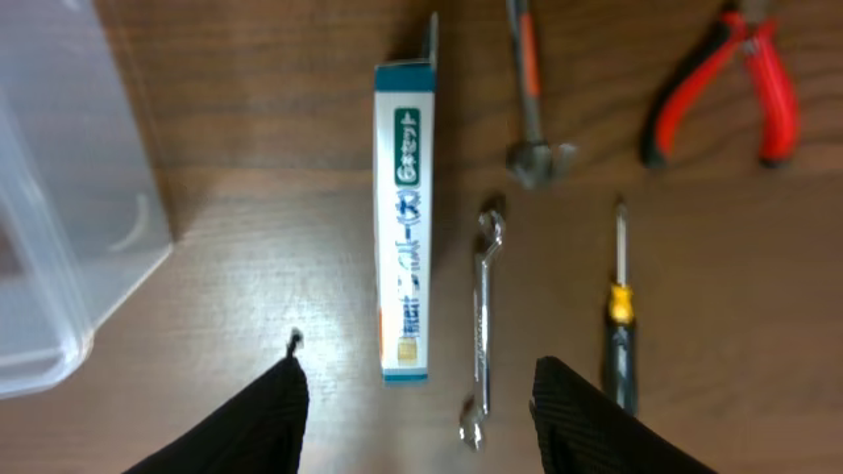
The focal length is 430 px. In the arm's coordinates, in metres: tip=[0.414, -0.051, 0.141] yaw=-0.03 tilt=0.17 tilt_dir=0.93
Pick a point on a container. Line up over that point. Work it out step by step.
Container: at (86, 242)
Going straight down, the gripper lands at: (399, 267)
Error right in the image ~ -0.170 m
Error up in the image ~ -0.012 m (measured in the arm's xy plane; from this camera angle, the point appears above the landing spot)
Image right, in the arm's axes = (cos(yaw), sin(yaw)) = (cos(-0.03), sin(-0.03)) = (1.000, -0.030)
Image up, in the arm's axes = (-sin(yaw), cos(yaw)) = (0.030, 1.000)
Move = error right * image right + error up * image up = -0.170 * (1.000, -0.030) + (-0.012) * (0.030, 1.000) = (-0.170, -0.007) m
Goal = tip + move = (0.414, -0.051) + (-0.170, -0.007) = (0.244, -0.058) m
Distance to move = sqrt((-0.170)**2 + (-0.007)**2) = 0.170 m
Already lined up (within 0.02 m)? 0.170 >= 0.02, so no
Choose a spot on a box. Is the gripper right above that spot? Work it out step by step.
Box: at (405, 79)
Going straight down, the gripper lands at: (399, 267)
Error right in the image ~ 0.003 m
Error up in the image ~ 0.070 m
Image right, in the arm's axes = (cos(yaw), sin(yaw)) = (cos(-0.03), sin(-0.03)) = (1.000, -0.030)
Image up, in the arm's axes = (-sin(yaw), cos(yaw)) = (0.030, 1.000)
Move = error right * image right + error up * image up = 0.003 * (1.000, -0.030) + 0.070 * (0.030, 1.000) = (0.005, 0.070) m
Goal = tip + move = (0.414, -0.051) + (0.005, 0.070) = (0.419, 0.019) m
Distance to move = sqrt(0.005**2 + 0.070**2) = 0.070 m
Lined up (within 0.02 m)? 0.070 >= 0.02, so no
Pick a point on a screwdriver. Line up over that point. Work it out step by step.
Screwdriver: at (619, 370)
Going straight down, the gripper lands at: (399, 267)
Error right in the image ~ 0.142 m
Error up in the image ~ -0.098 m
Image right, in the arm's axes = (cos(yaw), sin(yaw)) = (cos(-0.03), sin(-0.03)) = (1.000, -0.030)
Image up, in the arm's axes = (-sin(yaw), cos(yaw)) = (0.030, 1.000)
Move = error right * image right + error up * image up = 0.142 * (1.000, -0.030) + (-0.098) * (0.030, 1.000) = (0.139, -0.102) m
Goal = tip + move = (0.414, -0.051) + (0.139, -0.102) = (0.553, -0.153) m
Distance to move = sqrt(0.139**2 + (-0.102)**2) = 0.172 m
Already lined up (within 0.02 m)? 0.172 >= 0.02, so no
